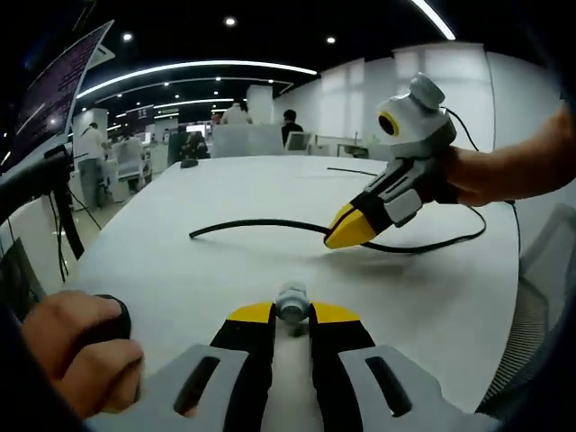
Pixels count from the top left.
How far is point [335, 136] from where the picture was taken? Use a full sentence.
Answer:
Point [335, 136] has a depth from the camera of 366.7 cm.
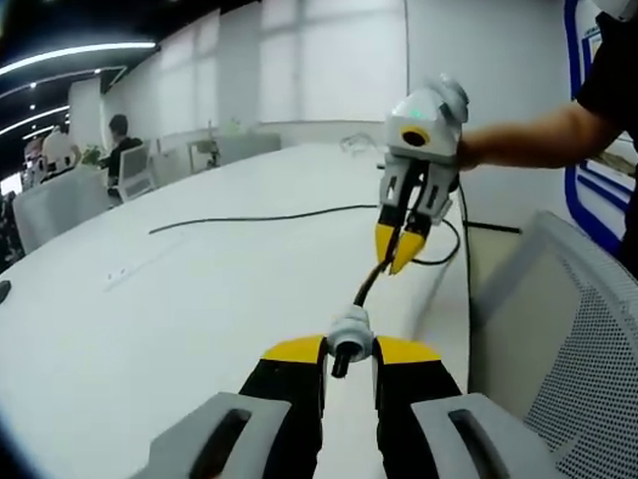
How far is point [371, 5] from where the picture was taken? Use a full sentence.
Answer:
Point [371, 5] has a depth from the camera of 164.3 cm.
